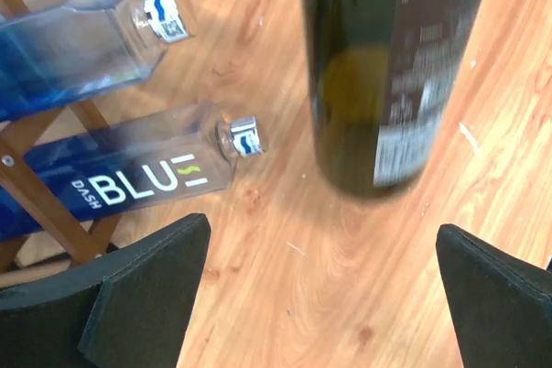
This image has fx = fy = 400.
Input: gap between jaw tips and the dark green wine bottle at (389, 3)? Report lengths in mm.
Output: 82
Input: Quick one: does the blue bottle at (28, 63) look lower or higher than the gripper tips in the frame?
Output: Higher
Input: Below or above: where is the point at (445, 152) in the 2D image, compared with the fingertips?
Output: Above
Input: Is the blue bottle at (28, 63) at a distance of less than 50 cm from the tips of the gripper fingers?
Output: Yes
